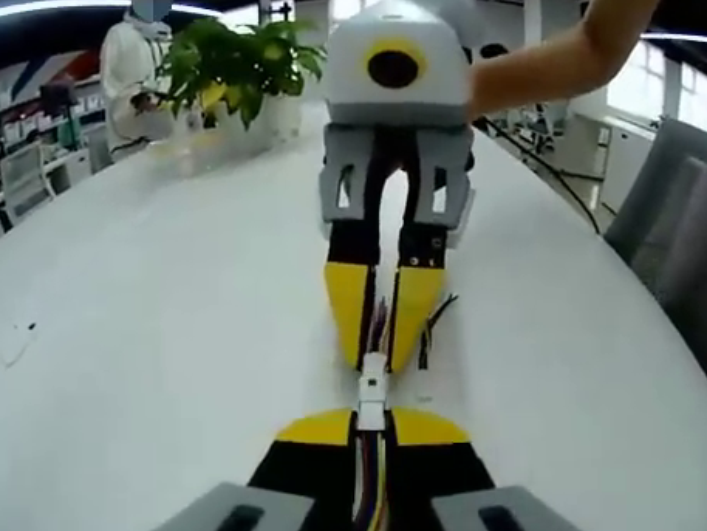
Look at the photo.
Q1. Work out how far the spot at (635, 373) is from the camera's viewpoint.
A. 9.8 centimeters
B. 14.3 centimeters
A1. B.

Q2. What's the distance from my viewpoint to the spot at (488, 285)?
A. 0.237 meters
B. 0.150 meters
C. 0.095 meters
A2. A.

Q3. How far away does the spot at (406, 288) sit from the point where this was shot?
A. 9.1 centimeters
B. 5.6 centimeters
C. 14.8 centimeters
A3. C.

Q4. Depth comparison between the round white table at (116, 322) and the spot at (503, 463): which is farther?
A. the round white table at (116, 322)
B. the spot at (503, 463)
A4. A.

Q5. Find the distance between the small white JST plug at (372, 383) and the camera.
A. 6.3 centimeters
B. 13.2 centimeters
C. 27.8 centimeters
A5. B.

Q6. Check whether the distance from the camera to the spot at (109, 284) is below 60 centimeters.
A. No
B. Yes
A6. B.

